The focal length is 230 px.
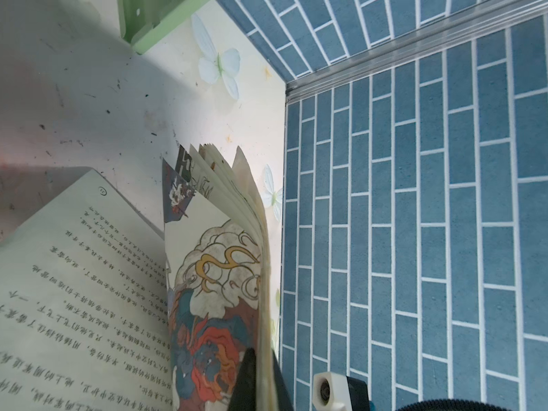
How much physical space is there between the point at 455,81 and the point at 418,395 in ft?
1.73

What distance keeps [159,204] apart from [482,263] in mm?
498

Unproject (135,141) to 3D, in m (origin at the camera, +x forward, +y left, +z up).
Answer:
(0.246, 0.153, 0.065)

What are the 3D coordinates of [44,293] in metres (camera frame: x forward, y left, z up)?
(0.148, 0.163, -0.058)

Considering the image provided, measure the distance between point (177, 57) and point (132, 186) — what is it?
0.17m

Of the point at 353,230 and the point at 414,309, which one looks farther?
the point at 353,230

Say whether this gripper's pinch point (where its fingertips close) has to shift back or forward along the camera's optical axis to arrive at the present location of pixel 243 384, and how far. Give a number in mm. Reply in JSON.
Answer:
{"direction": "back", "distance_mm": 24}

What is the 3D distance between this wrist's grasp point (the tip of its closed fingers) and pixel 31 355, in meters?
0.15

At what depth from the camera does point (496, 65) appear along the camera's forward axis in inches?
16.63

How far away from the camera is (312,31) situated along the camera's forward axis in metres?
0.46

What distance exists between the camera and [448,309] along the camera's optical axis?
0.41 meters

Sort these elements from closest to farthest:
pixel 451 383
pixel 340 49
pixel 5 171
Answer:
pixel 5 171, pixel 451 383, pixel 340 49

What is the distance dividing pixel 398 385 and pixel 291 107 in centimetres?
61.3

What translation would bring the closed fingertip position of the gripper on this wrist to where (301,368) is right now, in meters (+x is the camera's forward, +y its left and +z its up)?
(0.428, -0.070, -0.299)

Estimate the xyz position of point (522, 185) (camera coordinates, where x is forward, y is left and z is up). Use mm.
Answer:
(382, -379, 28)

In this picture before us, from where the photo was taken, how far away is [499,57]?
422 mm

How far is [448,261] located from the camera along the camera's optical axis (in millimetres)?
413

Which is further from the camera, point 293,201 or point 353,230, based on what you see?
point 293,201

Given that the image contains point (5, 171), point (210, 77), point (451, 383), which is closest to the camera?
point (5, 171)

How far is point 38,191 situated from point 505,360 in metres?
0.62

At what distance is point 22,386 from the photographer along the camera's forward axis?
12.0 centimetres

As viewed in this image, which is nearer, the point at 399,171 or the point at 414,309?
the point at 414,309

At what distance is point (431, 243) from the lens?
1.408 ft

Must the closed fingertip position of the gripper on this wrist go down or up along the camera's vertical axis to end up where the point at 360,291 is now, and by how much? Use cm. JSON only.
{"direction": "down", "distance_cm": 11.2}

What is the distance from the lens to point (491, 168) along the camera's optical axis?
0.40m

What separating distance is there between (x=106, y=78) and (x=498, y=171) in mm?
558

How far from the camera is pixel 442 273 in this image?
416 millimetres
